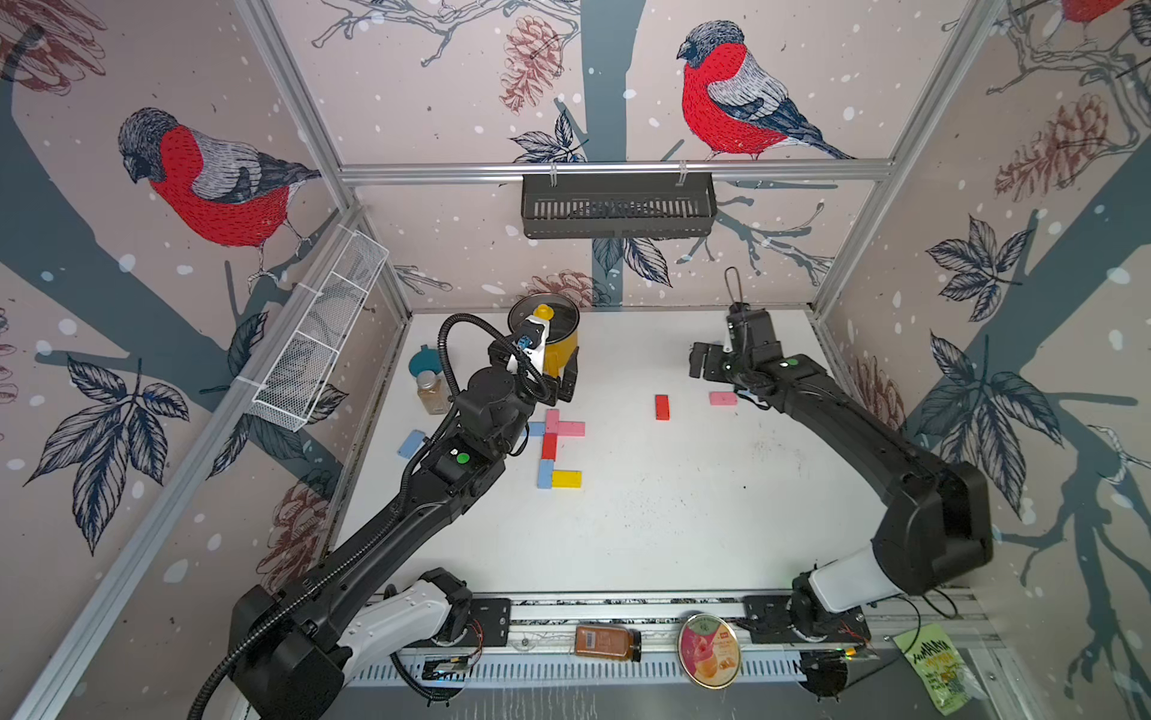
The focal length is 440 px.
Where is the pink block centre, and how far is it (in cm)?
(565, 429), 98.6 cm
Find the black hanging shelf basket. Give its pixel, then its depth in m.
(568, 207), 1.083 m
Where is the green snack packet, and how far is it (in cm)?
(948, 678), 68.3 cm
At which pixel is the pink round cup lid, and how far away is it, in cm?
(709, 650), 69.1 cm
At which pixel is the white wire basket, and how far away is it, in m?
(284, 392), 0.793 m
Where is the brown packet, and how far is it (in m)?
(621, 642), 0.694 m
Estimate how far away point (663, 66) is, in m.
0.831
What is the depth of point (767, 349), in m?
0.666
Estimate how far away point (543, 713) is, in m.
0.671
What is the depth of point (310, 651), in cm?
37.7
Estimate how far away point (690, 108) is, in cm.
88.6
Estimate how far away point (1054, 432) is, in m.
0.609
